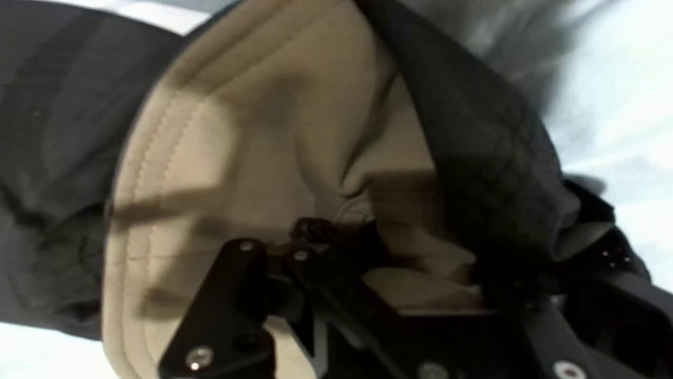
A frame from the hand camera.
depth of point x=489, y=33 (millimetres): 106
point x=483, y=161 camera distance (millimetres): 104
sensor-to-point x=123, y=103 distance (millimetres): 123
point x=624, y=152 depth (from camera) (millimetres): 122
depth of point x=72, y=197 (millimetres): 135
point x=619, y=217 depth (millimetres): 136
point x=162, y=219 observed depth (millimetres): 118
